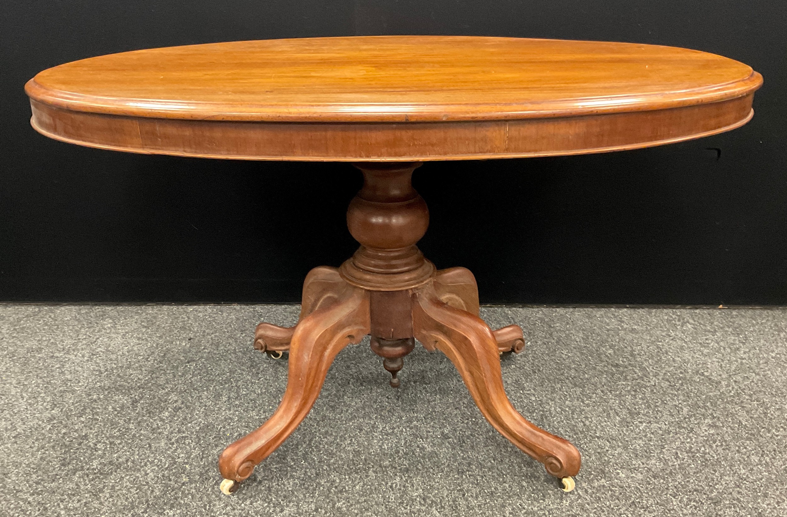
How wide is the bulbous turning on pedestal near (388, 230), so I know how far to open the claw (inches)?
I'd estimate 5.9 inches.
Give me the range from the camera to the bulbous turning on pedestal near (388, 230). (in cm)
161.7 centimetres.
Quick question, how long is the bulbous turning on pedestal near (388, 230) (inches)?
It's 9.4 inches long.
